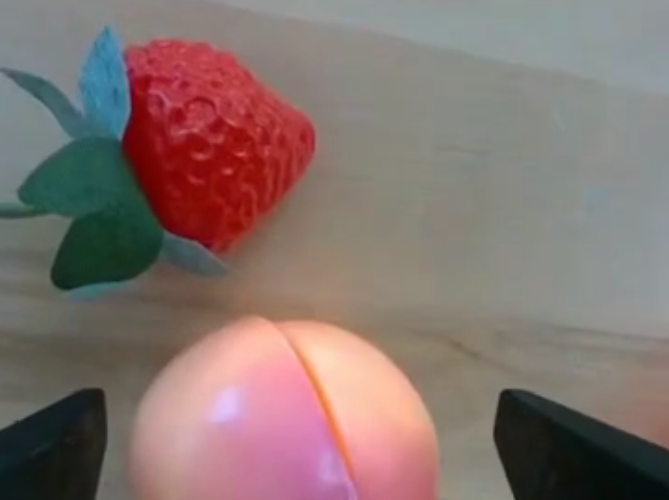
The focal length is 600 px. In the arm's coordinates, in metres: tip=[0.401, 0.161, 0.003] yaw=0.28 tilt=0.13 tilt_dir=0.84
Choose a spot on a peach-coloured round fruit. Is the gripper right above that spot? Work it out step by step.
Peach-coloured round fruit: at (282, 452)
Going straight down, the gripper lands at: (316, 421)
Error right in the picture ≈ -0.009 m
Error up in the picture ≈ 0.007 m (measured parallel to the ground, though from here the point appears below the landing spot)
Picture right, in the arm's axes = (cos(yaw), sin(yaw)) = (cos(0.28), sin(0.28)) = (0.961, 0.276)
Picture up, in the arm's axes = (-sin(yaw), cos(yaw)) = (-0.276, 0.961)
Move = error right * picture right + error up * picture up = -0.009 * (0.961, 0.276) + 0.007 * (-0.276, 0.961) = (-0.011, 0.004) m
Target = tip + move = (0.401, 0.161) + (-0.011, 0.004) = (0.390, 0.165) m
Distance to move = sqrt((-0.011)^2 + 0.004^2) = 0.012 m
Lined up (within 0.02 m)? 0.012 < 0.02, so yes
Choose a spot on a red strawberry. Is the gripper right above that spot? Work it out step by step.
Red strawberry: at (215, 137)
Going straight down, the gripper lands at: (316, 421)
Error right in the picture ≈ -0.017 m
Error up in the picture ≈ 0.050 m
Picture right, in the arm's axes = (cos(yaw), sin(yaw)) = (cos(0.28), sin(0.28)) = (0.961, 0.276)
Picture up, in the arm's axes = (-sin(yaw), cos(yaw)) = (-0.276, 0.961)
Move = error right * picture right + error up * picture up = -0.017 * (0.961, 0.276) + 0.050 * (-0.276, 0.961) = (-0.030, 0.043) m
Target = tip + move = (0.401, 0.161) + (-0.030, 0.043) = (0.371, 0.204) m
Distance to move = sqrt((-0.030)^2 + 0.043^2) = 0.052 m
Lined up (within 0.02 m)? 0.052 >= 0.02, so no
